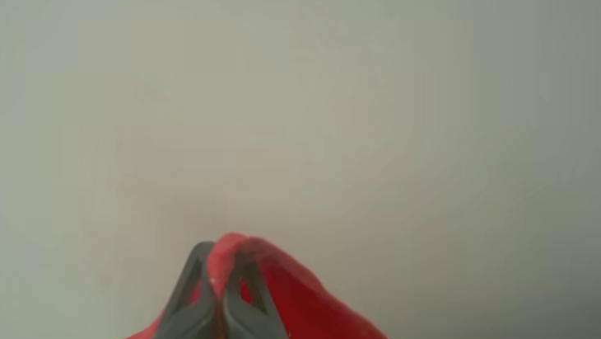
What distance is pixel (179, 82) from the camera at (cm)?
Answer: 37.0 cm
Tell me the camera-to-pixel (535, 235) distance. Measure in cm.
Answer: 36.4 cm
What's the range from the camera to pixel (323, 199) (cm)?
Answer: 39.2 cm
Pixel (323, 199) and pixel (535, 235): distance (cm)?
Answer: 18.0 cm
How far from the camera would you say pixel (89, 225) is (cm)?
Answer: 47.7 cm
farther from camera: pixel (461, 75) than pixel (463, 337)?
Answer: nope
